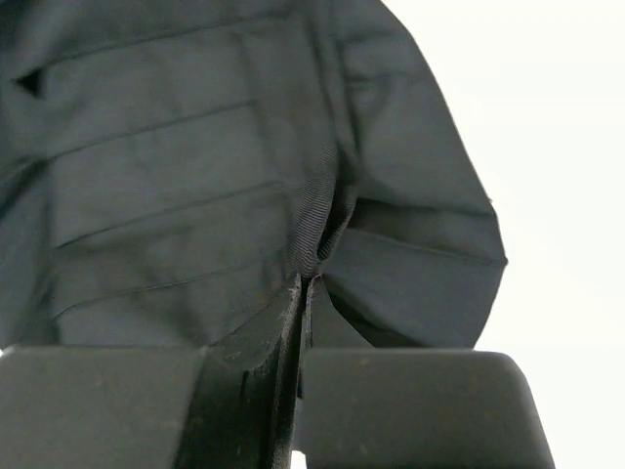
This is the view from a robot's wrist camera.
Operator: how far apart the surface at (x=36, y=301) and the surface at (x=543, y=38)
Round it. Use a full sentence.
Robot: Measured point to point, the surface at (x=36, y=301) and the surface at (x=543, y=38) are 35 cm apart.
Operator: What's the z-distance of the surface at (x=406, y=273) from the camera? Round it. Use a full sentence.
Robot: Looking through the camera, the surface at (x=406, y=273) is about 22 cm away.
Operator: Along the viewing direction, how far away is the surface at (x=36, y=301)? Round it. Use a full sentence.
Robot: Relative to the camera, the surface at (x=36, y=301) sits at a depth of 26 cm.
